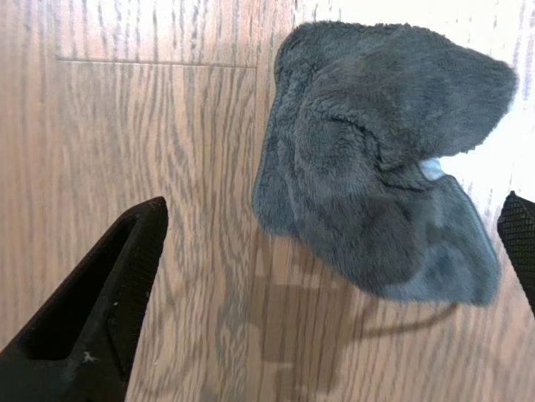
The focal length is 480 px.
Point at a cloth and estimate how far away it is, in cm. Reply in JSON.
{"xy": [371, 150], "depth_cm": 22.2}
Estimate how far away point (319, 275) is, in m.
0.30
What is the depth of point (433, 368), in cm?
30.2
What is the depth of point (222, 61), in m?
0.28
